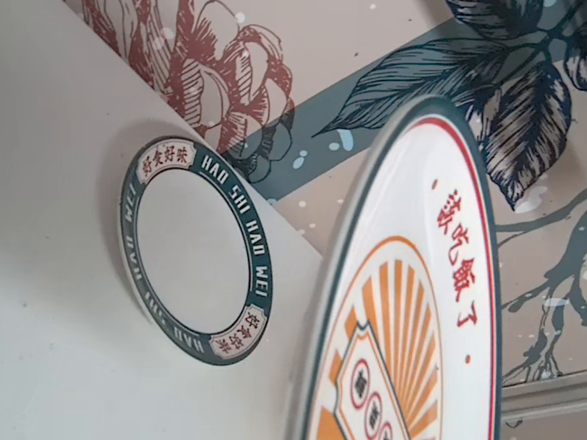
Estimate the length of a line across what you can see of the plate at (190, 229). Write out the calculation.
Physical size ≈ 17.7 cm
Edges: (167, 136), (224, 364)
Size in pixels = √((224 - 167)² + (364 - 136)²) = 235 px
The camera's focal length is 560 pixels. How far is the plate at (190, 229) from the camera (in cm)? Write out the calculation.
Distance from the camera = focal length × physical size / size in pixels = 560 × 17.7 / 235 = 42.2 cm
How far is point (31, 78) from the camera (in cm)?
38.3
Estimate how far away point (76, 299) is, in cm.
36.0
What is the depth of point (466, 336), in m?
0.225
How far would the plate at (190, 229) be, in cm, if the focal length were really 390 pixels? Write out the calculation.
Distance from the camera = focal length × physical size / size in pixels = 390 × 17.7 / 235 = 29.4 cm
